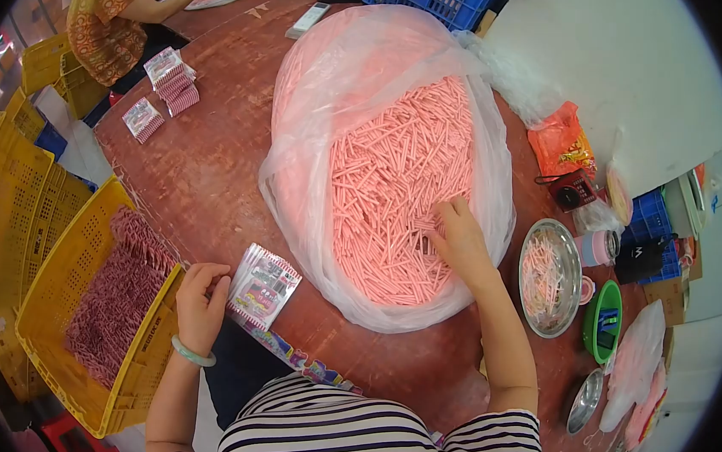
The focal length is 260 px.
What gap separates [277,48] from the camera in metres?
0.495

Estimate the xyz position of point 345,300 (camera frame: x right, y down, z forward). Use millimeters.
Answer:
(-21, 100, 344)

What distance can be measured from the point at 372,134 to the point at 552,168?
1.745ft

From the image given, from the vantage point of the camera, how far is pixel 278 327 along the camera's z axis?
365 mm

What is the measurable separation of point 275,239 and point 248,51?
467 mm

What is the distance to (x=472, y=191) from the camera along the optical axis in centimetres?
44.4

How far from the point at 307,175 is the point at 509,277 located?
0.426 metres

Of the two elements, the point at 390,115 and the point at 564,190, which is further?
the point at 564,190

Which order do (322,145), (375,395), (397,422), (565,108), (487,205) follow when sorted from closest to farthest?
(397,422)
(322,145)
(375,395)
(487,205)
(565,108)

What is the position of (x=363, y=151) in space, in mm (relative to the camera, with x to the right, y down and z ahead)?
(5, -111, 380)

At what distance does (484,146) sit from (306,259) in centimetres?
38.7

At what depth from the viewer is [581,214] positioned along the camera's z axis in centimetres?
53.7

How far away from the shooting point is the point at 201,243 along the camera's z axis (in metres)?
0.367

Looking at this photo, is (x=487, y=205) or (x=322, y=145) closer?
(x=322, y=145)

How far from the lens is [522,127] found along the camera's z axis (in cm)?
59.7

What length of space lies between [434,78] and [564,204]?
1.594 ft

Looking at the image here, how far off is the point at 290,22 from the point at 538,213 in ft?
2.698

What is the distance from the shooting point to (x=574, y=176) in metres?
0.480

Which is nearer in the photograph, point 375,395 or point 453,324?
point 375,395

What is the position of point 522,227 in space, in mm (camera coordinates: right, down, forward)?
(373, 4, 517)

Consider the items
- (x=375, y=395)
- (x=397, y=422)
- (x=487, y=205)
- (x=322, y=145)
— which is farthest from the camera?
(x=487, y=205)

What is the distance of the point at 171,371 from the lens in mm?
237

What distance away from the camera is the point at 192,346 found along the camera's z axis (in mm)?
259
